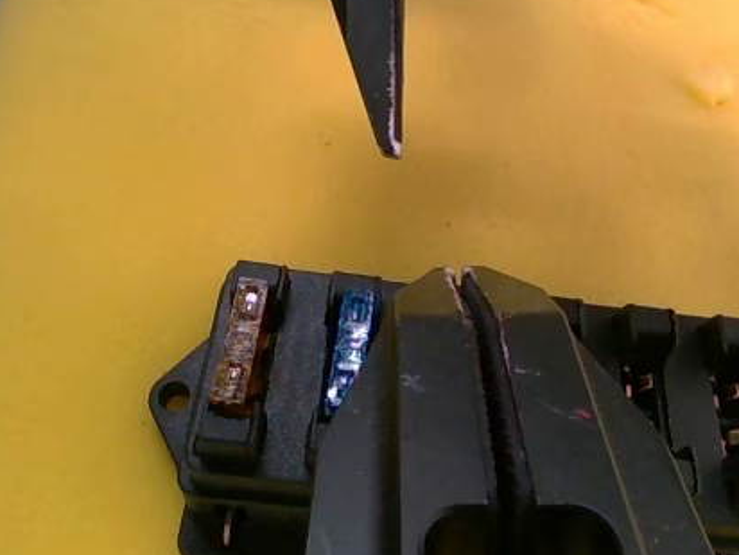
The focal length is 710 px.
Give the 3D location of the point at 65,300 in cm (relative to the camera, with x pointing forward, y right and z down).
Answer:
(13.4, -5.5, 0.4)

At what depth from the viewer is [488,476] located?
2.40 inches

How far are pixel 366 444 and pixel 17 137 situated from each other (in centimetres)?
12.2

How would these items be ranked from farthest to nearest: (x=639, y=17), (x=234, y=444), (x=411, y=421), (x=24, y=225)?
(x=639, y=17)
(x=24, y=225)
(x=234, y=444)
(x=411, y=421)

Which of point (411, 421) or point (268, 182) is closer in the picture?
point (411, 421)

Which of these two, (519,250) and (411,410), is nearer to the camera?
(411,410)

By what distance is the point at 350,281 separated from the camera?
121 mm

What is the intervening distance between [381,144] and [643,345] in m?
0.054

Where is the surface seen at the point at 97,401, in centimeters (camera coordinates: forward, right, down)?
(12.6, -4.6, 2.1)

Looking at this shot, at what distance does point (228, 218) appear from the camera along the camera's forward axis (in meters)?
0.146

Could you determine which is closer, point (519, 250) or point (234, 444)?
point (234, 444)

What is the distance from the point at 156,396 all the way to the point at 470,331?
0.221 feet

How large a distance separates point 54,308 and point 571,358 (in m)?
0.099

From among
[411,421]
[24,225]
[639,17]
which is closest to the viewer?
[411,421]

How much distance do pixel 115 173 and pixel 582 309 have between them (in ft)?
0.316

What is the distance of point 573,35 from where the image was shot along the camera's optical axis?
18.4cm

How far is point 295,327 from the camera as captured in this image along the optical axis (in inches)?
4.63

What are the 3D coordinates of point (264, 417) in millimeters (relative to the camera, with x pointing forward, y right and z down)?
(109, -15, 21)

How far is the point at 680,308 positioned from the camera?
0.478 ft

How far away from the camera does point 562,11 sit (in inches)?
7.40

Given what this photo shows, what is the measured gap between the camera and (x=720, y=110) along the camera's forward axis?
174mm

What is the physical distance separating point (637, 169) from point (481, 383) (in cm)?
11.2

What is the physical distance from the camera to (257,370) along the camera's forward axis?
0.365 ft
